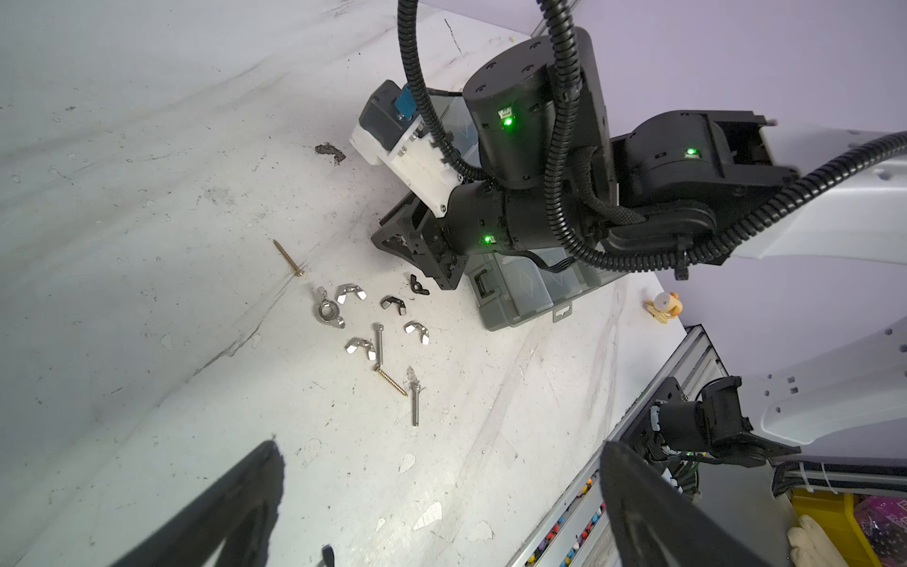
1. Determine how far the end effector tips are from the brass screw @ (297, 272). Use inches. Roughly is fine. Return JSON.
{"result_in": 10}
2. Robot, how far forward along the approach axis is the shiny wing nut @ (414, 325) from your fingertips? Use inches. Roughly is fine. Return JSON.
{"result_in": 8}
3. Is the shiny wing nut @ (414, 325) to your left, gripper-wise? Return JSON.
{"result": true}
